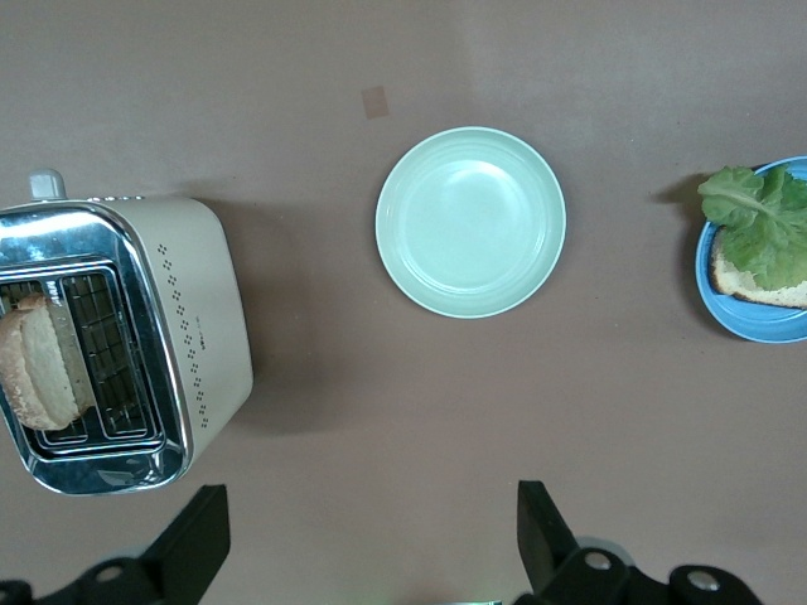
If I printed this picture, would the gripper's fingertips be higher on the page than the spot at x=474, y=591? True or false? True
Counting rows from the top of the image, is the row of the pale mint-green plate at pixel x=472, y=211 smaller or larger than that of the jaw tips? Smaller
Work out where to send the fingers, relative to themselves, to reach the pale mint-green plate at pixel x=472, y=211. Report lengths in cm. Right 7.9 centimetres; up 13.4 centimetres; forward 37.6 centimetres
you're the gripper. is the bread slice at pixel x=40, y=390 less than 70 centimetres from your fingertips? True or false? True
